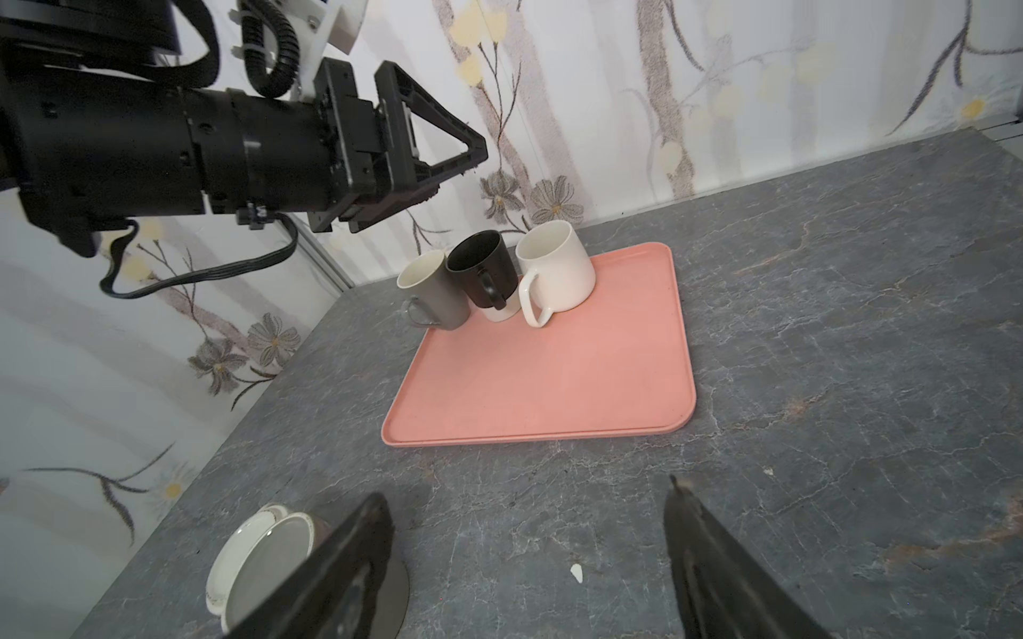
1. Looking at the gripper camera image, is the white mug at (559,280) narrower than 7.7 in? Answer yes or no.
Yes
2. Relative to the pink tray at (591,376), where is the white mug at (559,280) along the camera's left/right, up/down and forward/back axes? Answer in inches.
Left by 1.2 in, up by 4.0 in, forward by 2.2 in
